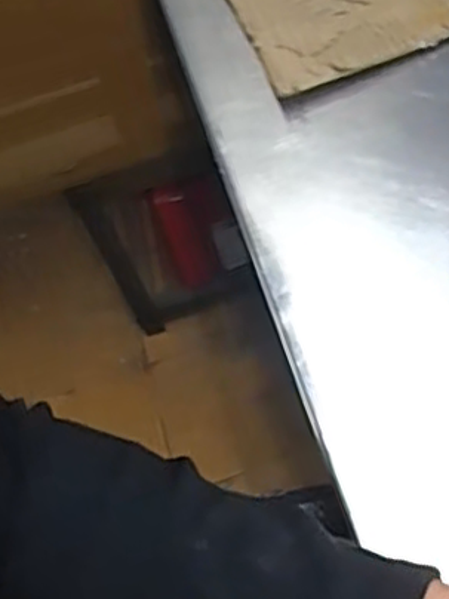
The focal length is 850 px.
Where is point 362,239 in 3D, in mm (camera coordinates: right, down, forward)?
(73, -32, 445)

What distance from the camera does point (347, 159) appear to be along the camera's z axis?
18.64 inches

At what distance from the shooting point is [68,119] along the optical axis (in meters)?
0.900

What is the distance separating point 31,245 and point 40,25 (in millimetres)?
816

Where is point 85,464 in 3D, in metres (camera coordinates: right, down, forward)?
(-0.053, 0.062, 0.345)

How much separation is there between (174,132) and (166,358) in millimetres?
488

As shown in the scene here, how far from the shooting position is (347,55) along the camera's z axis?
0.499 m

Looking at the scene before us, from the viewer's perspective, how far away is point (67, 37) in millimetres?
802

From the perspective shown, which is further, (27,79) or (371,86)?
(27,79)

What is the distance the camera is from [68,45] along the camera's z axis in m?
0.809

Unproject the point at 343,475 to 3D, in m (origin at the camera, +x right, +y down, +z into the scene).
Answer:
(0.054, 0.078, 0.393)

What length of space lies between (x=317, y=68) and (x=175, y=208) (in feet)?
2.172

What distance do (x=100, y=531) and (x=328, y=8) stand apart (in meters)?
0.355

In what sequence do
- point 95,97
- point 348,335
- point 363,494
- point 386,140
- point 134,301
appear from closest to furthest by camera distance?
point 363,494
point 348,335
point 386,140
point 95,97
point 134,301

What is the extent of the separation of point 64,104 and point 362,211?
1.682 ft

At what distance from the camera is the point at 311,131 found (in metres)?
0.494

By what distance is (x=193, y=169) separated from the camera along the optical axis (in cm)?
105.9

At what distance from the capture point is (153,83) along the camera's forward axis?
2.894 ft

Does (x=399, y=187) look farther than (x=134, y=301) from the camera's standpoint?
No

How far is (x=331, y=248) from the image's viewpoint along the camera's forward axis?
44.7 centimetres

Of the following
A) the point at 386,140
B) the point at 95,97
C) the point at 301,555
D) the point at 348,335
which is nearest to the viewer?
the point at 301,555

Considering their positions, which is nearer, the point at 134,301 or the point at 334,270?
the point at 334,270

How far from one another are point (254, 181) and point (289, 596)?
0.252 metres
